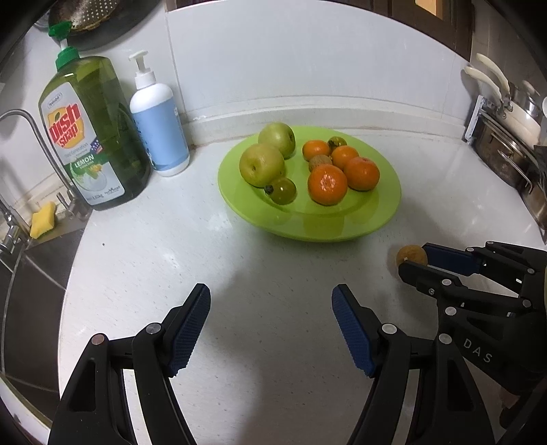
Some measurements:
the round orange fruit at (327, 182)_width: 4cm
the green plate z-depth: 20cm
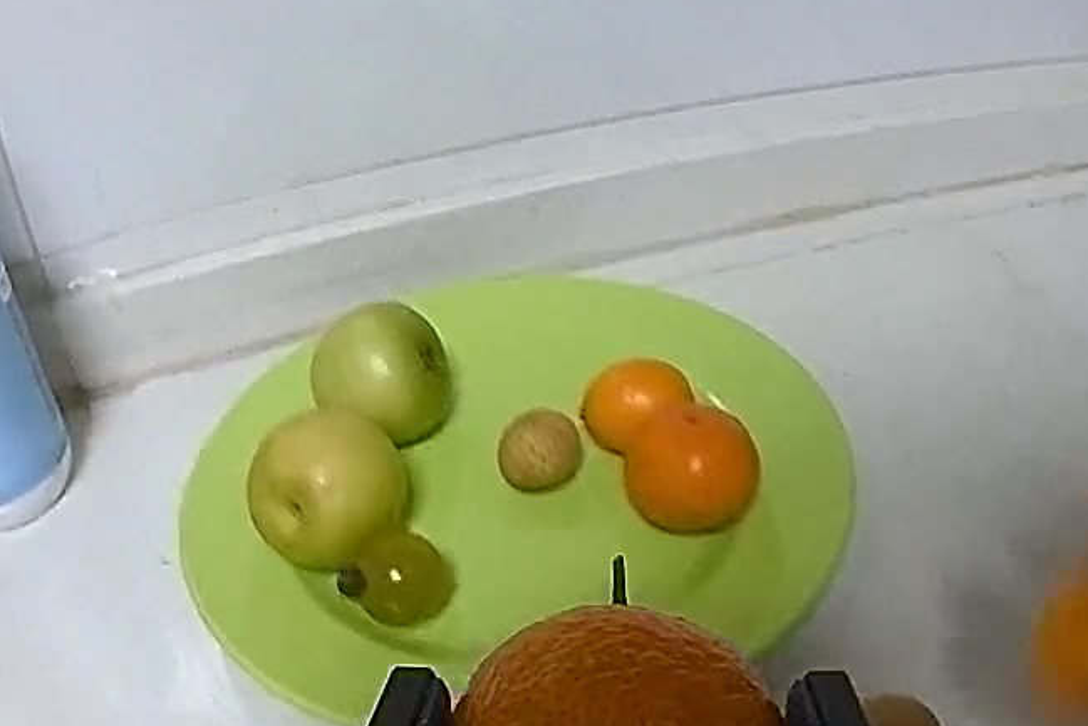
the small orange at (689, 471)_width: 4cm
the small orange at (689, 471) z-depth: 31cm
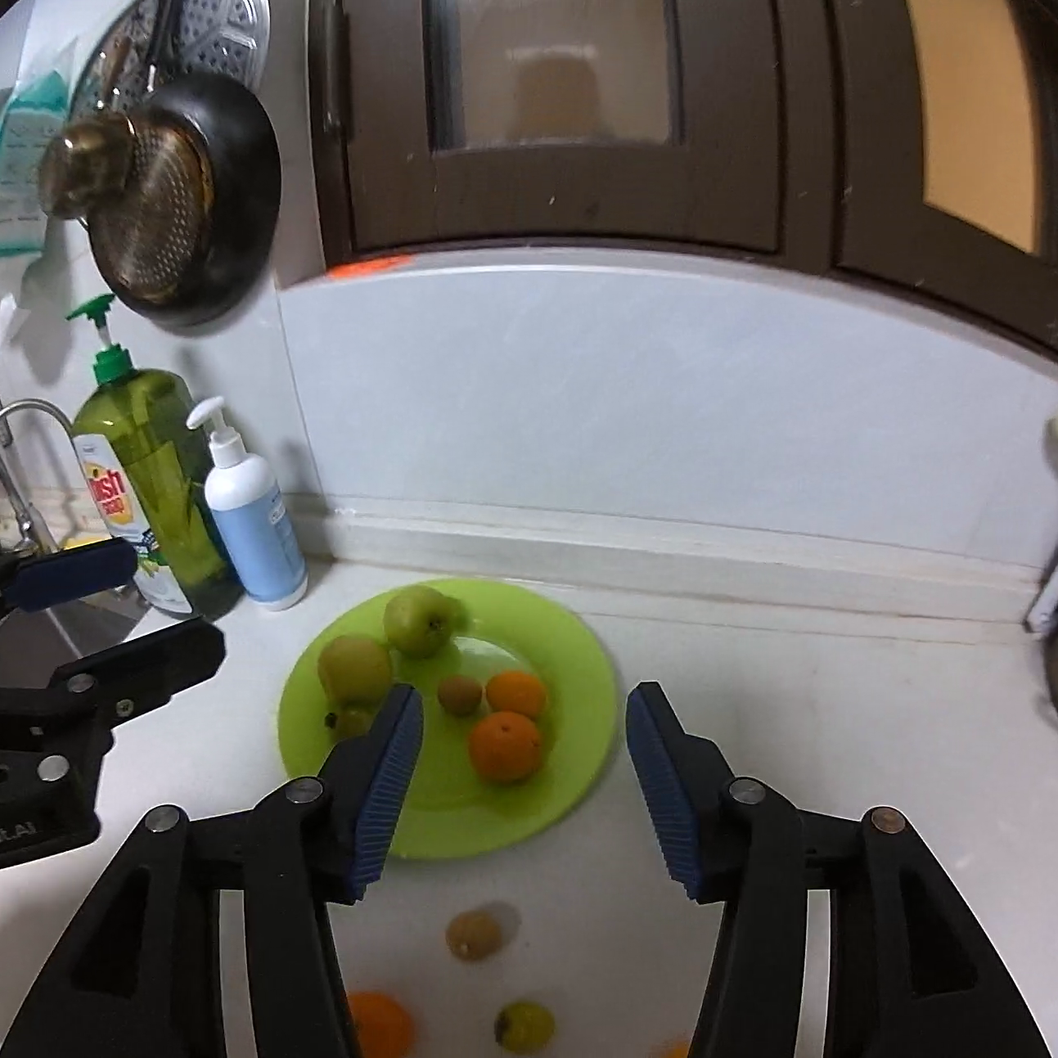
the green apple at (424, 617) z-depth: 33cm
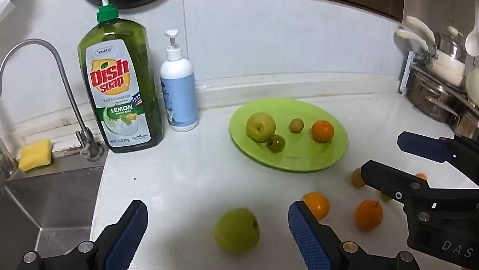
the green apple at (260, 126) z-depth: 35cm
